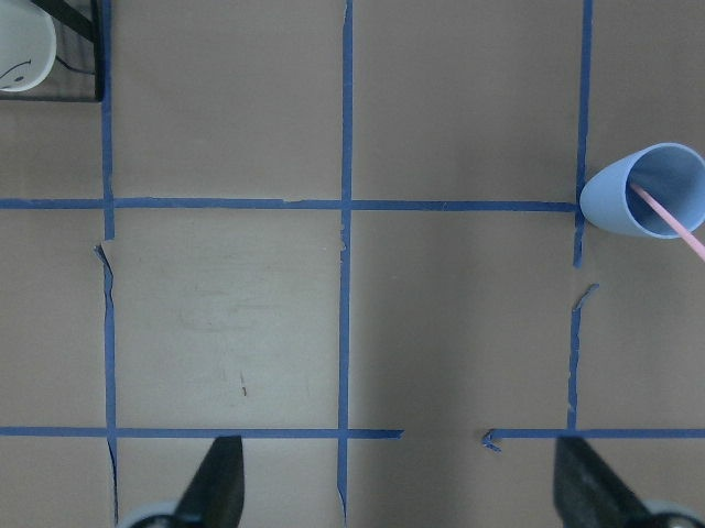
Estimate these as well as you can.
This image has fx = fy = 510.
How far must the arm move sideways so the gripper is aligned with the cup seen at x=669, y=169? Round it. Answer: Right by 26 centimetres.
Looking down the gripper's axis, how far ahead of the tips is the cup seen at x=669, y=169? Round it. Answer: 30 centimetres.
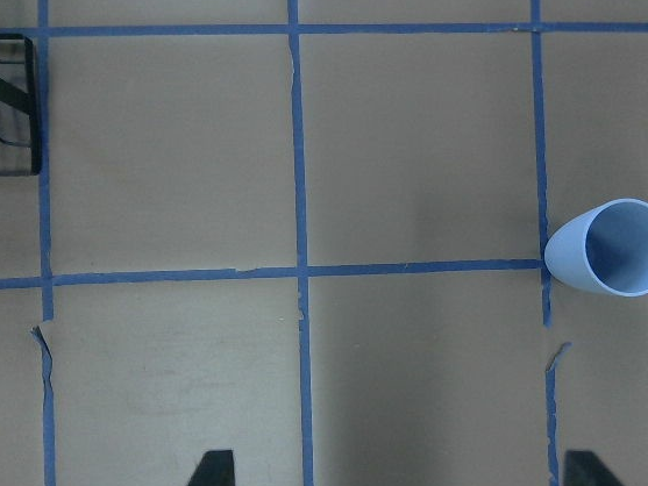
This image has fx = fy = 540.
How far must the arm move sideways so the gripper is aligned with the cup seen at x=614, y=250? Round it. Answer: Right by 23 centimetres.
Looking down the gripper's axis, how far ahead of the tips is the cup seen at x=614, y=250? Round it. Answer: 35 centimetres.
